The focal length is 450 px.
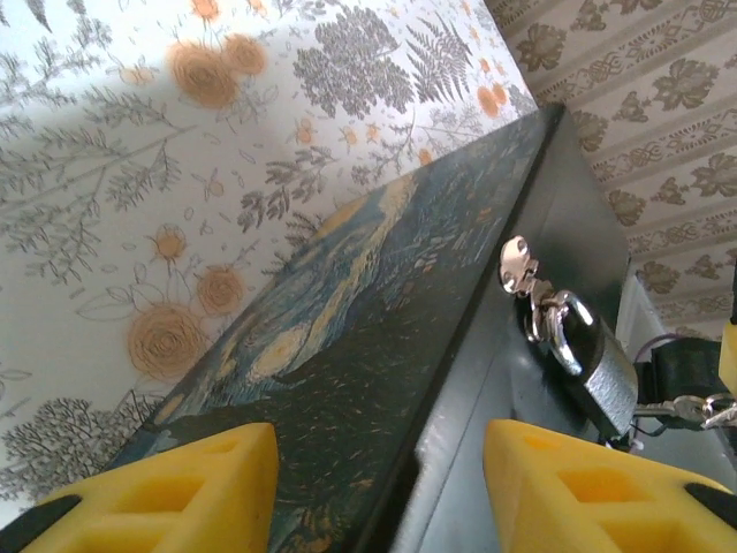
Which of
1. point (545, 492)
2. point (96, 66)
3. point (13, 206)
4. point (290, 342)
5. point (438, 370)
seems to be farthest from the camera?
point (96, 66)

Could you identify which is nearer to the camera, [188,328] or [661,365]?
[188,328]

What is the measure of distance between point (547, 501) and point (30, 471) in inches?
8.60

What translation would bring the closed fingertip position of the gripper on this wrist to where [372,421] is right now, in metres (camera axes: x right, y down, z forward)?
(-0.002, 0.001, 0.017)

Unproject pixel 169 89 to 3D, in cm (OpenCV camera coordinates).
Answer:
(-12.4, -11.5, 27.2)

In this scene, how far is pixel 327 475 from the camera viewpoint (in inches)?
4.15

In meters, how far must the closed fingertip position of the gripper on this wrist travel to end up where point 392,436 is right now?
0.009

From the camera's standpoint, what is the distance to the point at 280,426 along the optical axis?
0.446 ft

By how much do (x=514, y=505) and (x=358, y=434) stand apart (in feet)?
0.144

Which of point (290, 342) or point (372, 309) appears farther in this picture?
point (290, 342)

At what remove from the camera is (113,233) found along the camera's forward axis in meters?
0.232

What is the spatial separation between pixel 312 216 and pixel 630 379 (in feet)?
0.747

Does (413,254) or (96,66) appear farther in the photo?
(96,66)

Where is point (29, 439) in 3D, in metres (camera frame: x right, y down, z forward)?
(-0.148, 0.070, 0.191)

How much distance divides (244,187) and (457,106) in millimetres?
299

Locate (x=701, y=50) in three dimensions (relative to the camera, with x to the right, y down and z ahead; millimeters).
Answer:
(414, -285, 558)

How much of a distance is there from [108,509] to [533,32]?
2.472ft

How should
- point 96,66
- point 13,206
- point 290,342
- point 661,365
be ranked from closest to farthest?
1. point 290,342
2. point 13,206
3. point 96,66
4. point 661,365

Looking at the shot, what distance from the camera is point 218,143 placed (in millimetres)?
286

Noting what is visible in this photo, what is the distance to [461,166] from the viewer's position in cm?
22.6

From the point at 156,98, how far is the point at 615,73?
24.20 inches

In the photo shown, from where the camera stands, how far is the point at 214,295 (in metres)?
0.261

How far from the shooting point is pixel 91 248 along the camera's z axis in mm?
224

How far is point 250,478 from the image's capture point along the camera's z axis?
77mm

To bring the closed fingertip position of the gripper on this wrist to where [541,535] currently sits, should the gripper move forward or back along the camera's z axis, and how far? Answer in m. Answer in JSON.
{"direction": "back", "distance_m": 0.030}

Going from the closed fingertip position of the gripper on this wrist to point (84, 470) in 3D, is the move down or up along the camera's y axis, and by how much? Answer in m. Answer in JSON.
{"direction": "down", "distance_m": 0.053}

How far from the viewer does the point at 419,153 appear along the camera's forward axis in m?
0.427
